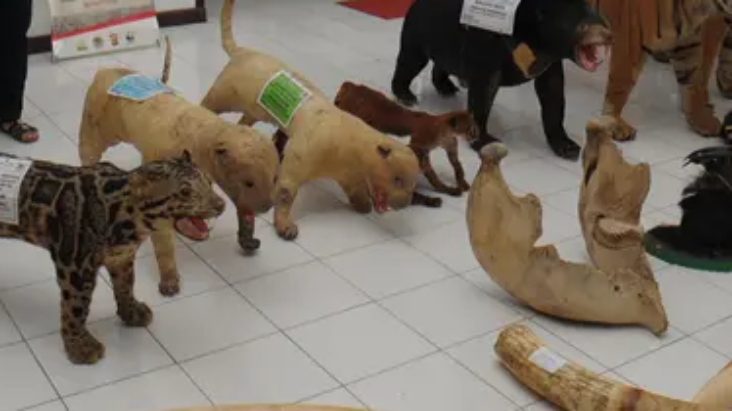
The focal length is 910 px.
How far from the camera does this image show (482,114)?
3711 millimetres

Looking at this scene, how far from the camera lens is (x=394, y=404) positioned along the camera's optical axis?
2.28 m

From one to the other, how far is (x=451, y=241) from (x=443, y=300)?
0.40m

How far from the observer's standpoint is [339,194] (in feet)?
11.4

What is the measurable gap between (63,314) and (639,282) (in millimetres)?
1552

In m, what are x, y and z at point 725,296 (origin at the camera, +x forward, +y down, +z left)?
(2.80, 0.27, -1.08)

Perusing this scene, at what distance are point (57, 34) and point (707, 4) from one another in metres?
3.39

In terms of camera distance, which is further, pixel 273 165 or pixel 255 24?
pixel 255 24

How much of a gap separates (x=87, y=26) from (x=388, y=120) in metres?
2.56

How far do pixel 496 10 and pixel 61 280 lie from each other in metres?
1.96

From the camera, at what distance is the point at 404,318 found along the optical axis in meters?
2.67

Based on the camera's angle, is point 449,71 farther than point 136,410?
Yes

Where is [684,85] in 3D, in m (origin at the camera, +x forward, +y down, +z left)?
(4.21, -0.56, -1.46)

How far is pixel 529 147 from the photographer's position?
395 centimetres

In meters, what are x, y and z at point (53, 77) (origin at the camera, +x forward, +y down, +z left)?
(4.72, -0.68, 1.65)

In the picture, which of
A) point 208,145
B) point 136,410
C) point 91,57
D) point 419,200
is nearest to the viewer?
point 136,410

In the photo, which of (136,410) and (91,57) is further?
(91,57)

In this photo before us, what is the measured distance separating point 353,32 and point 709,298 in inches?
132

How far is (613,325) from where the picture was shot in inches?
103

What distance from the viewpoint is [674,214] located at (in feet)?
11.0

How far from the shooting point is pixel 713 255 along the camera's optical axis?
2.95 meters

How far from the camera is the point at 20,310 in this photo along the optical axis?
2645 millimetres

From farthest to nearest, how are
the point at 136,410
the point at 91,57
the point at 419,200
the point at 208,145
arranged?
the point at 91,57
the point at 419,200
the point at 208,145
the point at 136,410
